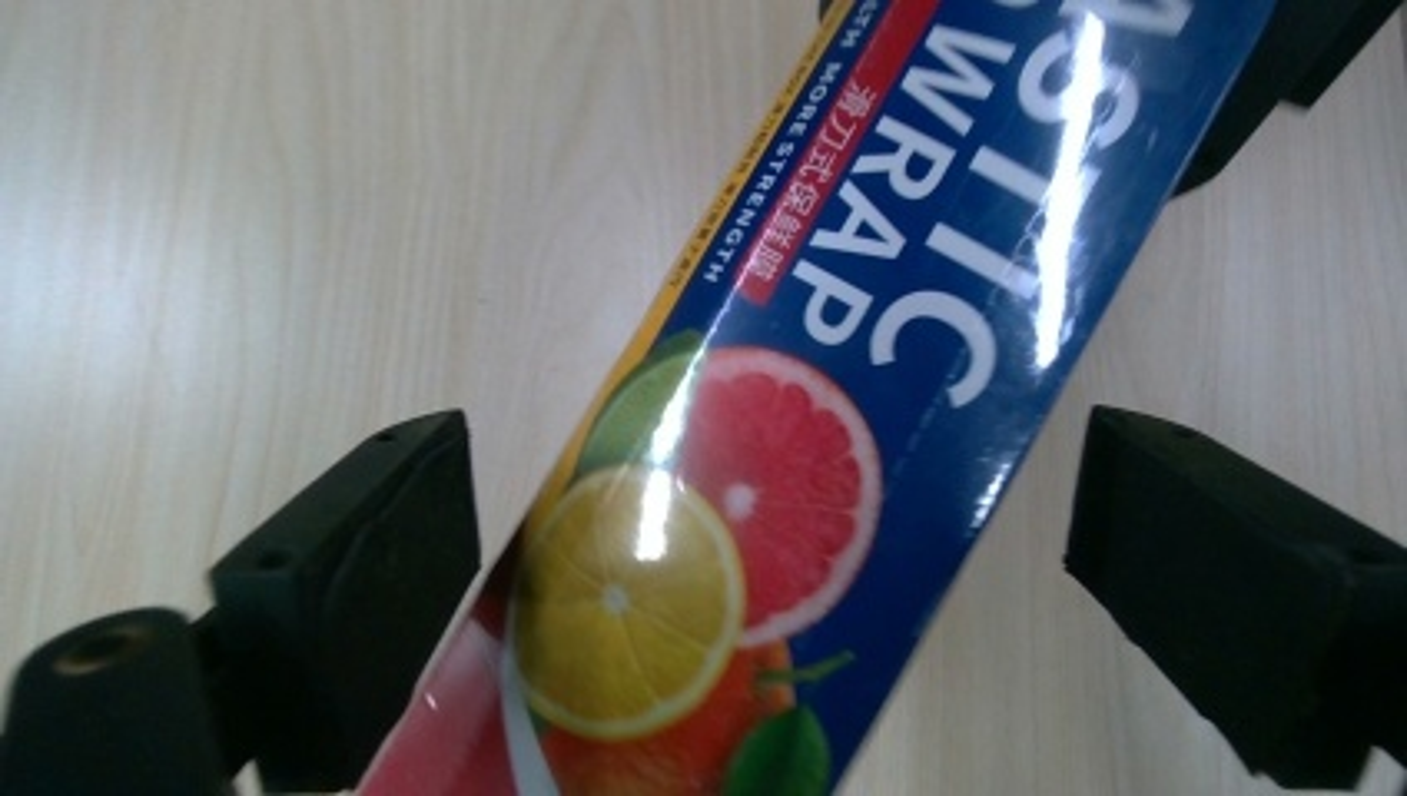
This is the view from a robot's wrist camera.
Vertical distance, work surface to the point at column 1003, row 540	0.0 cm
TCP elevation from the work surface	10.5 cm
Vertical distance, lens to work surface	21.9 cm
